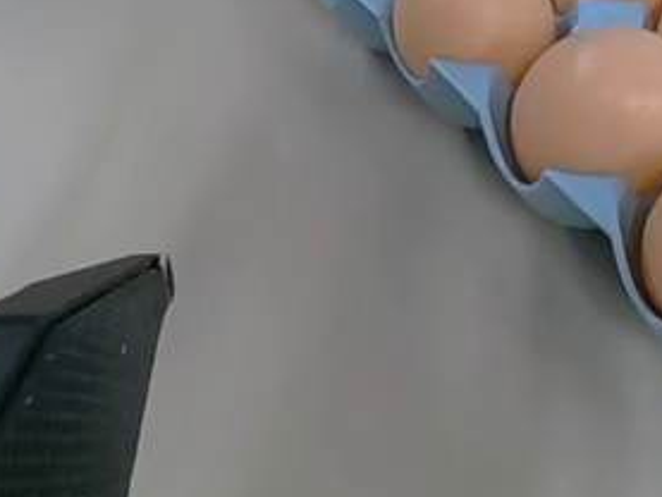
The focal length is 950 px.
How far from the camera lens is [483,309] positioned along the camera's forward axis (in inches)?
8.31

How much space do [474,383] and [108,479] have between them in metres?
0.120

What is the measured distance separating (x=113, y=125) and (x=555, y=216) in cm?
11.9

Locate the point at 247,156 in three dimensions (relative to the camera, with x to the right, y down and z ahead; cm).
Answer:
(-2.1, -2.4, 24.7)

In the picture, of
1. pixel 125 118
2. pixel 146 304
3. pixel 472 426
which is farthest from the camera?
pixel 125 118

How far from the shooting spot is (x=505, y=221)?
231 mm

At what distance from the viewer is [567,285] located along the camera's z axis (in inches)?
8.47

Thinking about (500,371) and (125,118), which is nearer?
(500,371)

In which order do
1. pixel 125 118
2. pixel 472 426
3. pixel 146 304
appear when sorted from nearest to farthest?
pixel 146 304
pixel 472 426
pixel 125 118

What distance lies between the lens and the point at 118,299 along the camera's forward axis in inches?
3.60

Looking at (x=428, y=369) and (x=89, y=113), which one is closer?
(x=428, y=369)

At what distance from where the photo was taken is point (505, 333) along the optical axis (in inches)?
8.10

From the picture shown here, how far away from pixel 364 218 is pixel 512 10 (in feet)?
0.204

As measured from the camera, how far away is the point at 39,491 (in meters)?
0.072

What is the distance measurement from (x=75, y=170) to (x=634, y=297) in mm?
141

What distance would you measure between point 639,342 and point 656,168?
0.039m

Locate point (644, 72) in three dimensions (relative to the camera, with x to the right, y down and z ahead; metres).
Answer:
(0.067, -0.038, 0.195)

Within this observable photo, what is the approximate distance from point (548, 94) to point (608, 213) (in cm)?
3.1

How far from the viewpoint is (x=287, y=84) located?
268 mm

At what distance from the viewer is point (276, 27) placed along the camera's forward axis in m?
0.287

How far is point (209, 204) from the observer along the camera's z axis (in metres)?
0.236

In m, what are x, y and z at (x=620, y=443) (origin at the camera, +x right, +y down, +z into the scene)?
(0.058, 0.039, 0.185)
